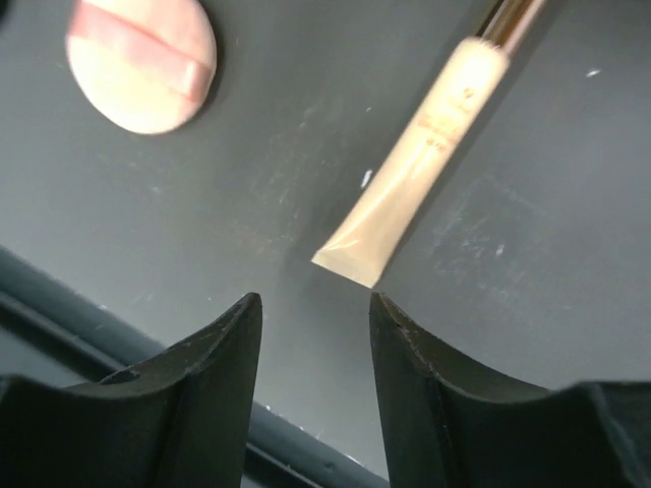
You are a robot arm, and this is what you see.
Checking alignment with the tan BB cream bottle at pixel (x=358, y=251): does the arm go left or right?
right
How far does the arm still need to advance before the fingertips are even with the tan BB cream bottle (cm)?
2.2cm
